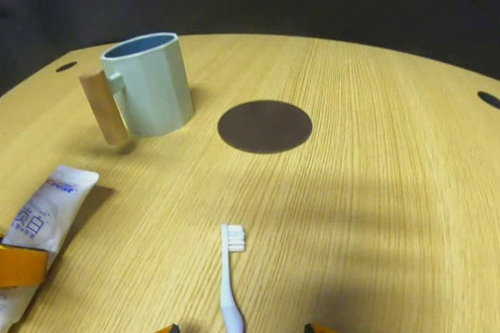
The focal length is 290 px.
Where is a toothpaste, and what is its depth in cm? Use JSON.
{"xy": [38, 230], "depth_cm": 16.9}
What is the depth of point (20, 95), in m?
0.418
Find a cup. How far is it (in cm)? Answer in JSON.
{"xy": [136, 93], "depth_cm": 22.2}
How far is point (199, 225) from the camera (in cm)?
19.6
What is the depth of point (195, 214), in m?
0.202
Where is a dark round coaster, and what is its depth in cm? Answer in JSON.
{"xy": [266, 127], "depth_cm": 25.9}
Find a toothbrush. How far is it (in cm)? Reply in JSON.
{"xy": [229, 230], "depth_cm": 18.8}
